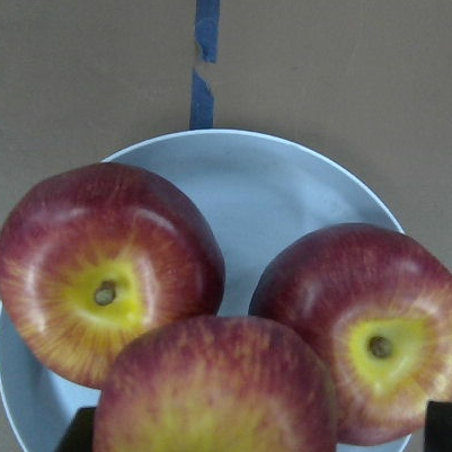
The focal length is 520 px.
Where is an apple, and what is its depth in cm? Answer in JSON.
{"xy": [107, 256], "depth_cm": 15.9}
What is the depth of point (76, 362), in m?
0.162
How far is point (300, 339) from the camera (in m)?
0.132
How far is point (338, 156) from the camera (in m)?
0.232
